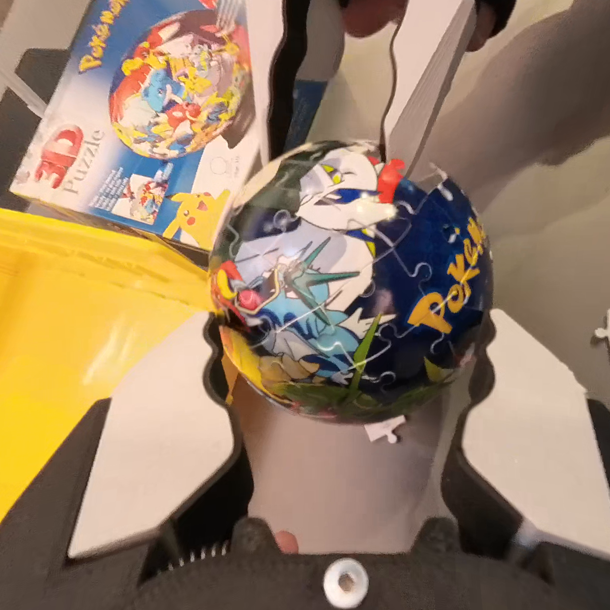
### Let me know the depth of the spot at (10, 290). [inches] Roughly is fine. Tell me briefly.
Close to 15 in.

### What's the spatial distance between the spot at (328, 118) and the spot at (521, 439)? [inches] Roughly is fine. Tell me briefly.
Close to 11 in.

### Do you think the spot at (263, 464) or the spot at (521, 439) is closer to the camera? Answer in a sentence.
The spot at (521, 439) is the nearer one.

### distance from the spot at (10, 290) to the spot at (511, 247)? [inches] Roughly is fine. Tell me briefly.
~17 in

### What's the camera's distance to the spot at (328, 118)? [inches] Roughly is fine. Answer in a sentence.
The spot at (328, 118) sits about 12 in away.

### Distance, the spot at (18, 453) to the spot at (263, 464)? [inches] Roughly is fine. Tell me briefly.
approx 9 in

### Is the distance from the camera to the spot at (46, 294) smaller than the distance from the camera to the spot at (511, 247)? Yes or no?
No

